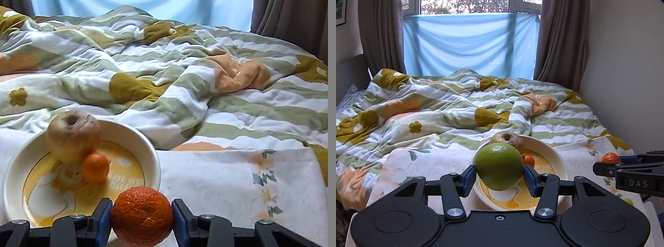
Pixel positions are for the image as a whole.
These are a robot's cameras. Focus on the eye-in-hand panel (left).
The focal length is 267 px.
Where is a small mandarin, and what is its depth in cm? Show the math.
Pixel: (94, 166)
Endpoints: (88, 183), (101, 153)
Apparent size = sqrt((101 - 88)^2 + (183 - 153)^2) = 33 px
Real size: about 4.0 cm
Distance from the camera = focal length * real size / apparent size = 267 * 4.0 / 33 = 32.4 cm
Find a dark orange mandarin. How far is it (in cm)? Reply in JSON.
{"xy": [142, 221], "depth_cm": 11.9}
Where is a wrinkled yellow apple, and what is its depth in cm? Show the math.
Pixel: (72, 136)
Endpoints: (45, 136), (100, 138)
Apparent size = sqrt((100 - 45)^2 + (138 - 136)^2) = 55 px
Real size: about 7.0 cm
Distance from the camera = focal length * real size / apparent size = 267 * 7.0 / 55 = 34.0 cm
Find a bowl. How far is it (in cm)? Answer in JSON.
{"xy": [147, 151], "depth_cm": 33.3}
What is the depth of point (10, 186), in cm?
30.4
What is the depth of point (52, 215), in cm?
29.8
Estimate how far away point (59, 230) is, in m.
0.087
